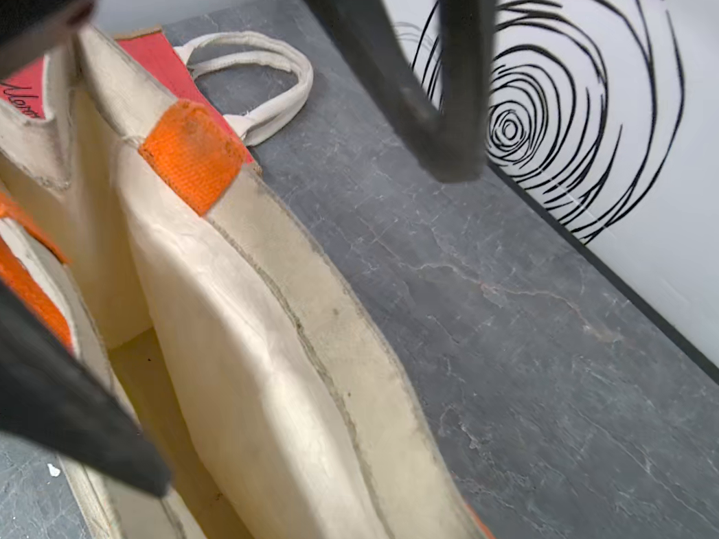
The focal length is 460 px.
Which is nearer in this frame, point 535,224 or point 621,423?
point 621,423

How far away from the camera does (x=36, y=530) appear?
0.268 m

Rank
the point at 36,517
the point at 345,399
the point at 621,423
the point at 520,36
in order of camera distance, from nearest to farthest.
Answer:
the point at 345,399, the point at 36,517, the point at 621,423, the point at 520,36

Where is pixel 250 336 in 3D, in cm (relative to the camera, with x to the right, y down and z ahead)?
(-4.0, 2.2, 16.0)

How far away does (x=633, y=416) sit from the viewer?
0.426 metres

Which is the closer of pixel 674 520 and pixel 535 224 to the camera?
pixel 674 520

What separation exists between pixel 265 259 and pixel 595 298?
413mm

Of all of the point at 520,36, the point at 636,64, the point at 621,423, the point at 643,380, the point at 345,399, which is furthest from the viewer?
the point at 520,36

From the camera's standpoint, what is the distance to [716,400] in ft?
1.486

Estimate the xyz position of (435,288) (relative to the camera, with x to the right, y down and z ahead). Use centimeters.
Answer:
(6.7, 1.9, 45.8)

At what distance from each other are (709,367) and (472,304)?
0.773 ft

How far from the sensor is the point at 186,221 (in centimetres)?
16.9

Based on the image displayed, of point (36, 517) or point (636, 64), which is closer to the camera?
point (36, 517)

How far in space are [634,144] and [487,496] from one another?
0.341m

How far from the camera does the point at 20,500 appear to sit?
10.81 inches

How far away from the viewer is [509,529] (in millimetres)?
348

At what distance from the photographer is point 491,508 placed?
35.4 cm

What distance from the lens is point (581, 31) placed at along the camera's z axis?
50.6cm

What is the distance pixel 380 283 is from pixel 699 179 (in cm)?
28.5

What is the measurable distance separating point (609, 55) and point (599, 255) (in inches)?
7.16

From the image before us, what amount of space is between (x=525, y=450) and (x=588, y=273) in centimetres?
20.0

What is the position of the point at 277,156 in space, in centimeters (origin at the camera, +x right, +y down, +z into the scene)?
(-9.5, -11.6, 51.6)

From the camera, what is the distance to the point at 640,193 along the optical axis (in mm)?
510
